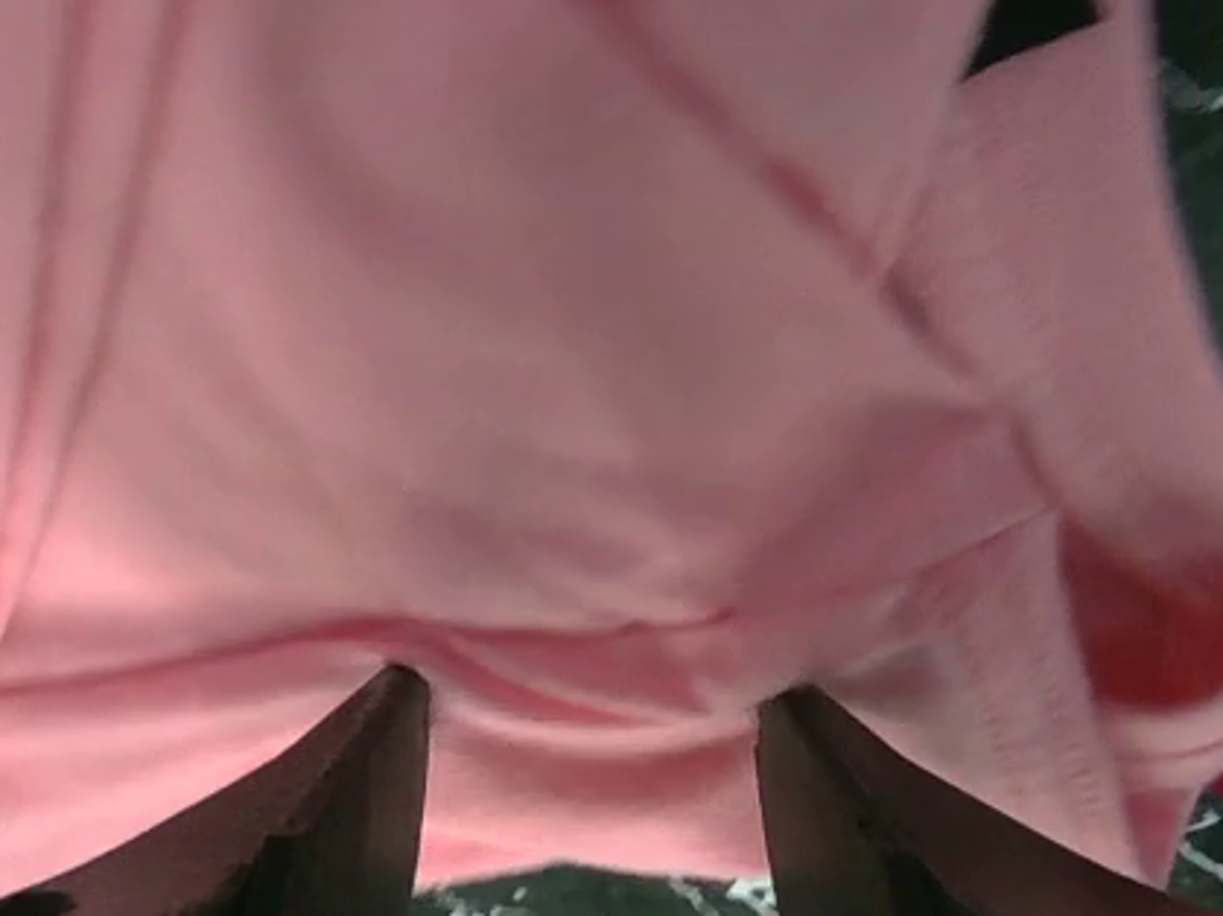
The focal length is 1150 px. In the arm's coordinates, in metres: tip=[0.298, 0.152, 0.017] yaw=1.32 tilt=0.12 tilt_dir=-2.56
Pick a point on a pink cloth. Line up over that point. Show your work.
Pink cloth: at (243, 272)
Where the gripper would land: (587, 697)
Error right in the image ≈ -0.033 m
Error up in the image ≈ 0.060 m
Image right, in the arm's axes = (cos(yaw), sin(yaw)) = (cos(1.32), sin(1.32)) = (0.248, 0.969)
Image up, in the arm's axes = (-sin(yaw), cos(yaw)) = (-0.969, 0.248)
Move = error right · image right + error up · image up = -0.033 · (0.248, 0.969) + 0.060 · (-0.969, 0.248) = (-0.066, -0.017) m
New position = tip + move = (0.298, 0.152) + (-0.066, -0.017) = (0.232, 0.135) m
Distance to move = √((-0.066)² + (-0.017)²) = 0.068 m
Lined up before moving (within 0.02 m)? 0.068 ≥ 0.02, so no
